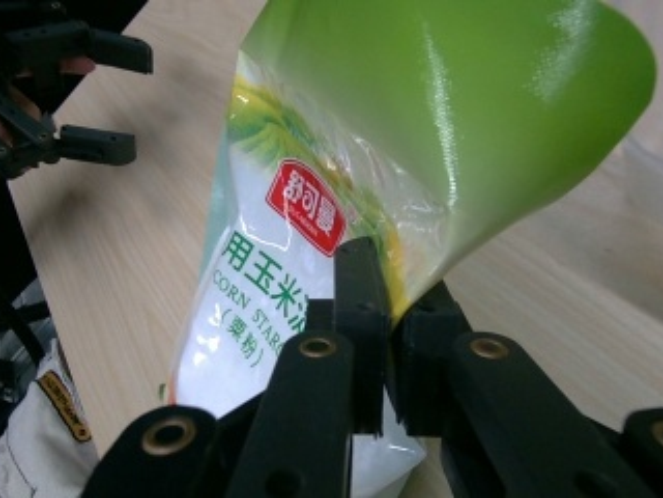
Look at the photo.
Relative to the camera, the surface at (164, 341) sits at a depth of 0.260 m.
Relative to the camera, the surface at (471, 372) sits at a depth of 0.066 m.
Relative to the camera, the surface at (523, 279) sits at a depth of 0.175 m.
